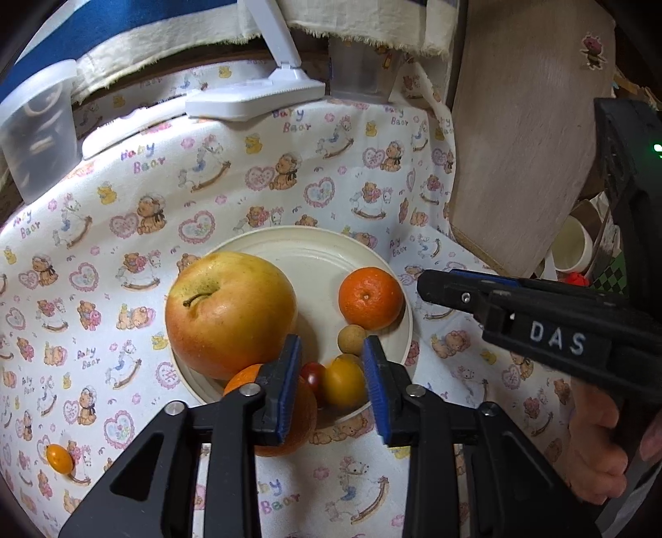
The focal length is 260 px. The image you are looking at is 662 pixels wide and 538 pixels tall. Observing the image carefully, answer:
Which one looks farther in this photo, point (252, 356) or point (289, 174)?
point (289, 174)

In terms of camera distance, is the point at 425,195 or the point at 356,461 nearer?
the point at 356,461

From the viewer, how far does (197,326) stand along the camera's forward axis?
117 mm

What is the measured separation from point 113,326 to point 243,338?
18.4 centimetres

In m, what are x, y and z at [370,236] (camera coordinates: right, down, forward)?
(0.049, -0.048, 0.299)

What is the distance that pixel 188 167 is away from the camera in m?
0.170

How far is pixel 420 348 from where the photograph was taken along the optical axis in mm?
197

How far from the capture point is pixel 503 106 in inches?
7.84

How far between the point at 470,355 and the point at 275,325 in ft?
0.602

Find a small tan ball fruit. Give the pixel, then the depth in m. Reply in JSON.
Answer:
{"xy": [352, 339], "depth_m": 0.175}

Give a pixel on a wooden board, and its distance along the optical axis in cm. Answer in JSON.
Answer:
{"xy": [526, 137], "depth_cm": 19.5}

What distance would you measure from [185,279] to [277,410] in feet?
0.358

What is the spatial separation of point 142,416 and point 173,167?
200 millimetres

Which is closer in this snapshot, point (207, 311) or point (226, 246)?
point (207, 311)

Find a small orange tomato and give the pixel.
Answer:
(59,458)

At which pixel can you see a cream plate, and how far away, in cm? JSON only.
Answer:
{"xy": [315, 265], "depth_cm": 24.8}

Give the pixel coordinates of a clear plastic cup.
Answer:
(37, 137)

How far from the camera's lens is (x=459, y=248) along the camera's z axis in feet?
1.058

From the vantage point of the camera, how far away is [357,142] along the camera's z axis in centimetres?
24.6

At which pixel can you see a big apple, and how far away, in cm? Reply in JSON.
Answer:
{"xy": [230, 313], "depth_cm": 12.3}

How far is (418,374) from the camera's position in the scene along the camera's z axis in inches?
7.16

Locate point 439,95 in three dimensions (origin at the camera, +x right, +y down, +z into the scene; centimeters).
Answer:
(14.4, -23.6, 24.8)

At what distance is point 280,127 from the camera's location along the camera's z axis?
0.632ft
